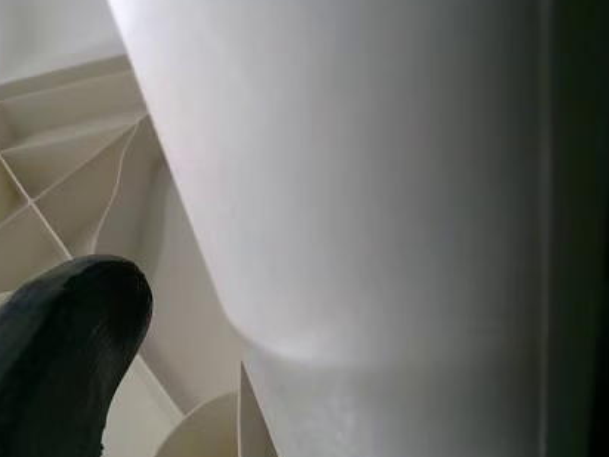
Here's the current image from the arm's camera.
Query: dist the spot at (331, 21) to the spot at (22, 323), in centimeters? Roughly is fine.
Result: About 5 centimeters, straight-line.
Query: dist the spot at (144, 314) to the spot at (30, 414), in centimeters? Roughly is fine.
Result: About 3 centimeters, straight-line.
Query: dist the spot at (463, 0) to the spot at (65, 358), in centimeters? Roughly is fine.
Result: About 6 centimeters, straight-line.
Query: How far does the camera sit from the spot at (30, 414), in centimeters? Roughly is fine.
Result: It's about 6 centimeters away.
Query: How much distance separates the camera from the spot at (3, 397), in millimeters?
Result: Looks like 59 millimeters.
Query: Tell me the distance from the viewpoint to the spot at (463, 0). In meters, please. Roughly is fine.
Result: Estimated at 0.04 meters.
